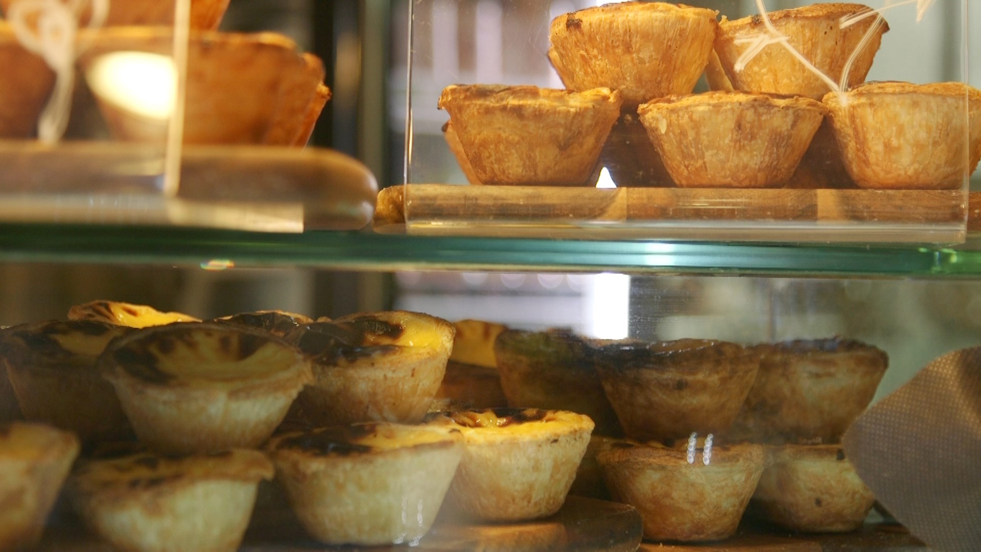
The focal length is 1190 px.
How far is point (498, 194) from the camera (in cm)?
46.6
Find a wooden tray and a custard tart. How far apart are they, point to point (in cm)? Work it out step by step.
Wooden tray: pixel (673, 213), depth ≈ 46.5 cm
Custard tart: pixel (203, 385), depth ≈ 44.7 cm
Gap across the image ≈ 19.2 cm
Depth gap = 46.5 − 44.7 = 1.8 cm
Straight-line distance = √(gap across the image² + depth gap²) = √(19.2² + 1.8²) = 19.3 cm
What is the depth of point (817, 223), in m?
0.463
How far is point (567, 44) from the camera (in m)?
0.489
